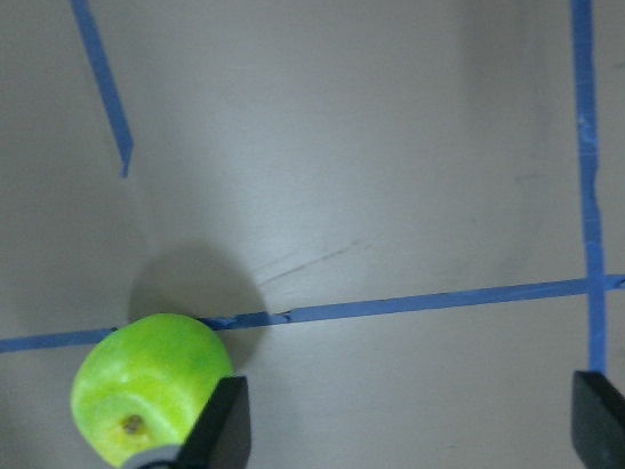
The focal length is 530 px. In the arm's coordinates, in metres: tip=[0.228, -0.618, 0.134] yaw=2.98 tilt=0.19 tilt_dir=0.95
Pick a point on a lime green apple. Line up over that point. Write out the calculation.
Lime green apple: pixel (145, 382)
Going straight down, the gripper lands at: (409, 229)
Error right in the image ≈ -0.134 m
Error up in the image ≈ -0.063 m
Image right, in the arm's axes = (cos(yaw), sin(yaw)) = (cos(2.98), sin(2.98)) = (-0.987, 0.161)
Image up, in the arm's axes = (-sin(yaw), cos(yaw)) = (-0.161, -0.987)
Move = error right × image right + error up × image up = -0.134 × (-0.987, 0.161) + (-0.063) × (-0.161, -0.987) = (0.142, 0.041) m
Goal = tip + move = (0.228, -0.618) + (0.142, 0.041) = (0.370, -0.577) m
Length of the move = √(0.142² + 0.041²) = 0.148 m
Lined up already (within 0.02 m)? 0.148 ≥ 0.02, so no
